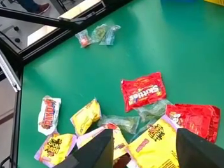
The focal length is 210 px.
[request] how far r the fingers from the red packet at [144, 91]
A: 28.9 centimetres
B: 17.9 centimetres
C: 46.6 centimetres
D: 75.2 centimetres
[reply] A
